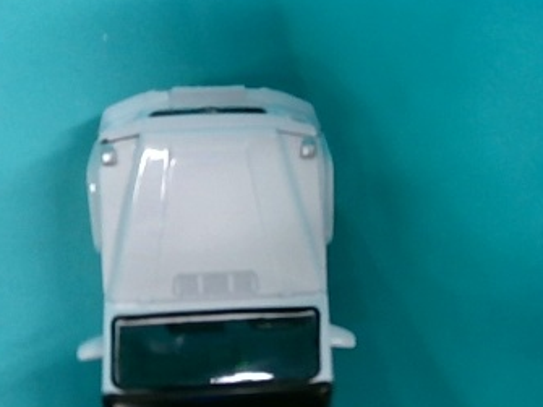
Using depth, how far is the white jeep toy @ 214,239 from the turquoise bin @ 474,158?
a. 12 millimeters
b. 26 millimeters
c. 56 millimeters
c
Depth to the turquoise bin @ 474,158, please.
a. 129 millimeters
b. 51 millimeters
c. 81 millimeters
a
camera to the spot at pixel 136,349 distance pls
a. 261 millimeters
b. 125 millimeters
b
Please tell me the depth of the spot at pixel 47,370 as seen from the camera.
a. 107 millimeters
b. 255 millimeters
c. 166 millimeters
c
